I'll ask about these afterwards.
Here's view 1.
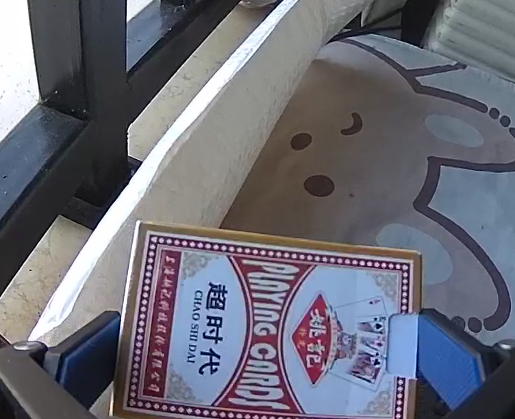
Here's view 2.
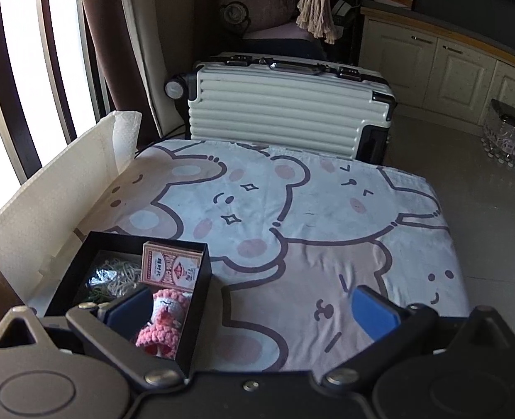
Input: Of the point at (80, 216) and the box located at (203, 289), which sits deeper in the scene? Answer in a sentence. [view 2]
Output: Of the point at (80, 216) and the box located at (203, 289), the one with the larger depth is the point at (80, 216).
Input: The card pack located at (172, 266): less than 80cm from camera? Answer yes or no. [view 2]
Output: yes
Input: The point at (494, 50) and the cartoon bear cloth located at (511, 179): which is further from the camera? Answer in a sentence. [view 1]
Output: Comparing the cartoon bear cloth located at (511, 179) and the point at (494, 50), the more distant object is the point at (494, 50).
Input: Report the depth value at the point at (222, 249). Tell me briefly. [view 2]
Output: The point at (222, 249) appears at a camera distance of 48.9cm.
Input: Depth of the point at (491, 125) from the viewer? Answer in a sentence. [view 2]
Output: Relative to the camera, the point at (491, 125) sits at a depth of 108.8cm.
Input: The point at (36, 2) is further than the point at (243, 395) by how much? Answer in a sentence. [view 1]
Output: The additional distance from the camera to the point at (36, 2), beyond the point at (243, 395), is 13.4cm.
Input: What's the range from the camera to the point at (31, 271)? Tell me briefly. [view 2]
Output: From the lens, the point at (31, 271) is about 41.6cm away.
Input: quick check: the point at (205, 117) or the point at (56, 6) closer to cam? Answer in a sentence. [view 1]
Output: Between the point at (205, 117) and the point at (56, 6), the one that comes first in depth is the point at (205, 117).
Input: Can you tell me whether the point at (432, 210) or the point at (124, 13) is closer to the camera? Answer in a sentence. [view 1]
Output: Between the point at (432, 210) and the point at (124, 13), the one closer to the camera is the point at (124, 13).
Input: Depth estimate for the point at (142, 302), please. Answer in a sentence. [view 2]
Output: The picture puts the point at (142, 302) at a depth of 11.2cm.
